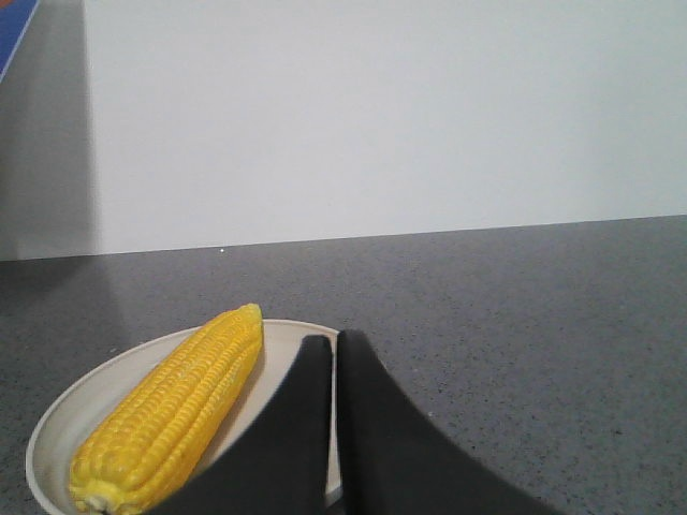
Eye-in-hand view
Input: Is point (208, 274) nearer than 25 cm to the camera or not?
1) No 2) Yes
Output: 1)
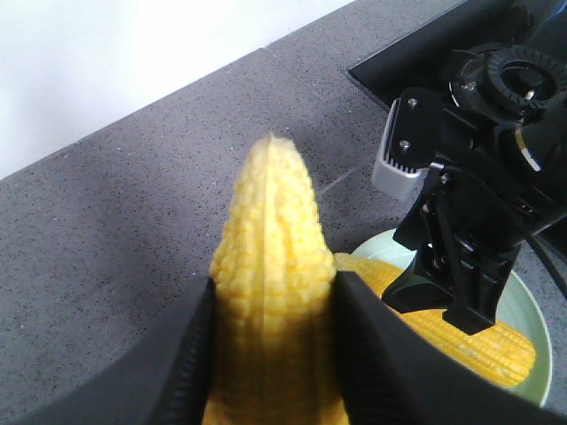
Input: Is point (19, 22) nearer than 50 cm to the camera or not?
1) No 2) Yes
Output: 2)
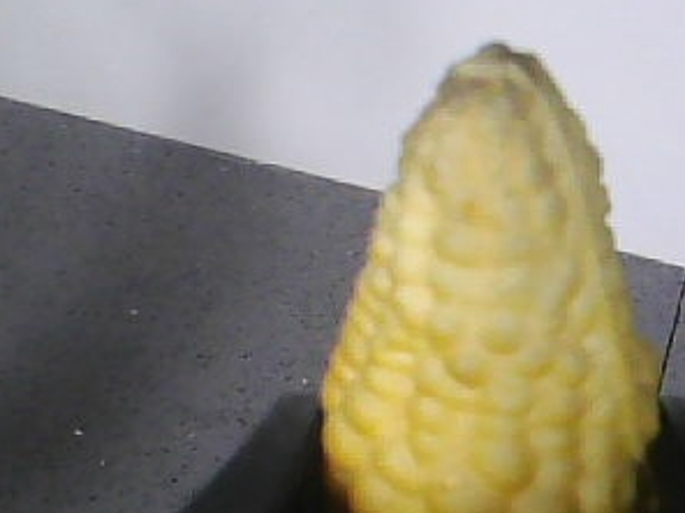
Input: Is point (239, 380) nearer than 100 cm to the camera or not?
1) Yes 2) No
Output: 1)
